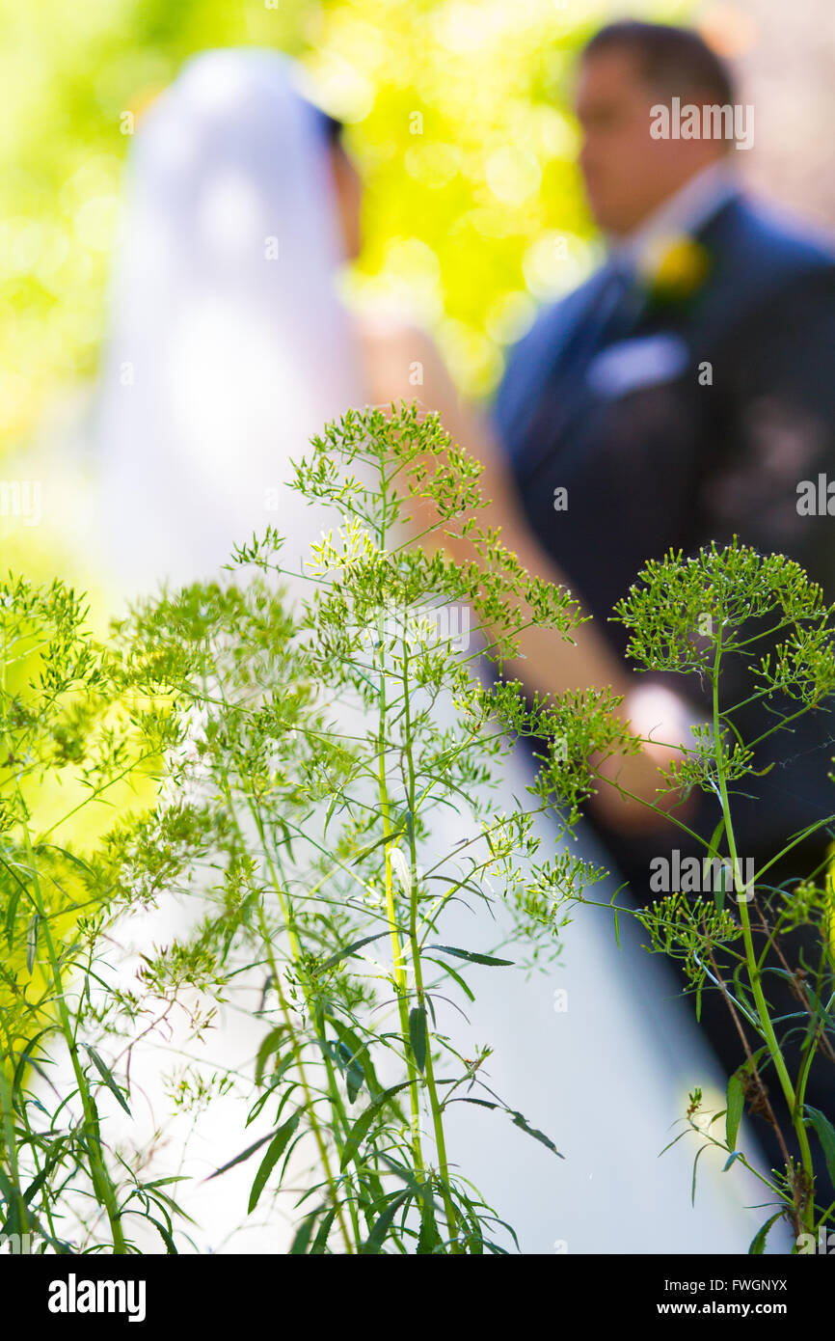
How far away does the dress shirt collar near (677, 215) sit from the point where this was shot? Reply in plain English. The dress shirt collar near (677, 215) sits 1.85 m from the camera.
Depth reading at the bride near (226, 477)? Reply in plain English. The distance from the camera to the bride near (226, 477) is 1.87 m.
Can you tell how far the white wedding veil near (220, 323) is from the camera? Reply in plain English. The camera is separated from the white wedding veil near (220, 323) by 1.87 m.
Guess how far the pocket square near (636, 365) is from the lens. Reply in plain English. Seen from the camera, the pocket square near (636, 365) lies at a depth of 1.87 m.
How long would a straight line from the dress shirt collar near (677, 215) to the bride near (226, 477) be? Reply in plain English. In the real scene, the dress shirt collar near (677, 215) and the bride near (226, 477) are separated by 0.56 m, point to point.
Please tell me the depth of the point at (666, 43) as seen from the camera. Reply in plain English. The distance between the camera and the point at (666, 43) comes out to 1.83 m.
